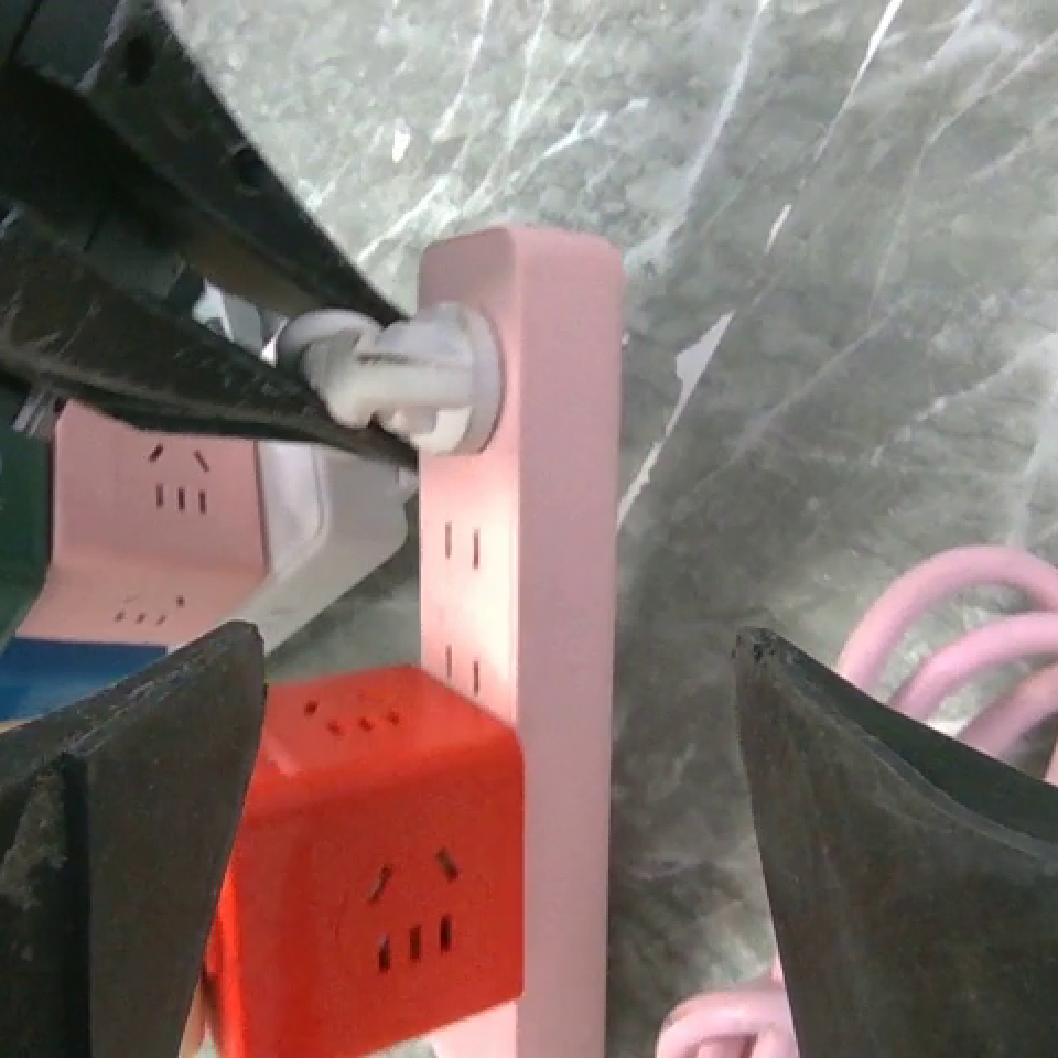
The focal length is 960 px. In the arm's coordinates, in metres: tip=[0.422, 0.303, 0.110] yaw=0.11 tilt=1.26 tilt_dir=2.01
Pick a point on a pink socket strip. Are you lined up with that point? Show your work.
Pink socket strip: pixel (519, 501)
Spot straight below the gripper: (809, 682)
Offset right in the image ~ -0.018 m
Offset up in the image ~ 0.031 m
Image right, in the arm's axes = (cos(yaw), sin(yaw)) = (cos(0.11), sin(0.11)) = (0.994, 0.110)
Image up, in the arm's axes = (-sin(yaw), cos(yaw)) = (-0.110, 0.994)
Move = offset right * image right + offset up * image up = -0.018 * (0.994, 0.110) + 0.031 * (-0.110, 0.994) = (-0.021, 0.029) m
Target = tip + move = (0.422, 0.303) + (-0.021, 0.029) = (0.401, 0.332) m
Length of the move = sqrt((-0.021)**2 + 0.029**2) = 0.036 m
Lined up (within 0.02 m)? 0.036 >= 0.02, so no
